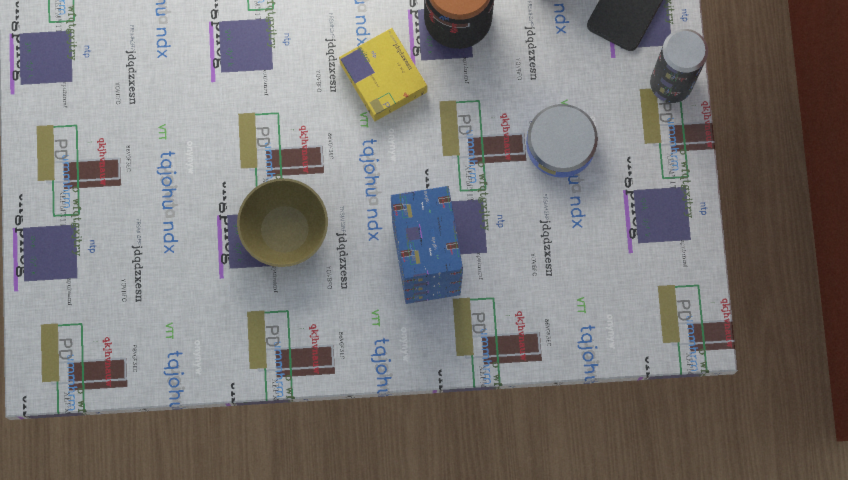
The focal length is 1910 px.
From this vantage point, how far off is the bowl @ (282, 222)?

About 2.30 meters from the camera.

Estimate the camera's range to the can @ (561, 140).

2.29 meters from the camera.

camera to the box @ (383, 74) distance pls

Approximately 2.32 meters.

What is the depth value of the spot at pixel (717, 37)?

The depth is 3.23 meters.

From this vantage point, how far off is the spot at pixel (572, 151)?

Close to 2.29 meters.

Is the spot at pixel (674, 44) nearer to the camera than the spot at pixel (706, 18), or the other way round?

Closer: the spot at pixel (674, 44)

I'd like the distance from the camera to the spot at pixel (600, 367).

Looks like 2.27 meters.

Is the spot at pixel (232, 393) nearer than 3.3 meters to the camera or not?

Yes

